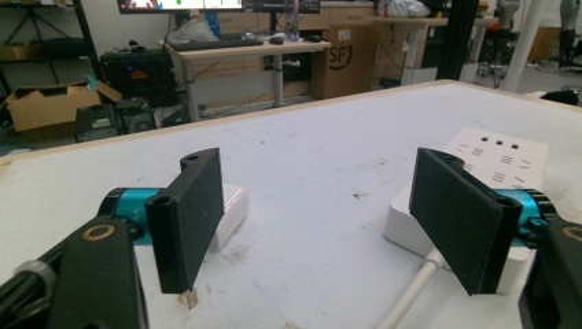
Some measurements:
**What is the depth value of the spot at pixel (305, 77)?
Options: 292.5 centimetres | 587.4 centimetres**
292.5 centimetres

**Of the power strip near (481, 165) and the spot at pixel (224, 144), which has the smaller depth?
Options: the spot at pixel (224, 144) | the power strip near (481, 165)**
the power strip near (481, 165)

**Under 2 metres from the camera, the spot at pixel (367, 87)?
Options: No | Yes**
No

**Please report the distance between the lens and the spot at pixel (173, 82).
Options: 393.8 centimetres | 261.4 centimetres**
261.4 centimetres

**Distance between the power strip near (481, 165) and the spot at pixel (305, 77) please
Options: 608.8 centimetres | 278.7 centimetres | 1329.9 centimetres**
278.7 centimetres

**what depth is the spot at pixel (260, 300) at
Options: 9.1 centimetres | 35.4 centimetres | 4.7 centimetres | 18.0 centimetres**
18.0 centimetres

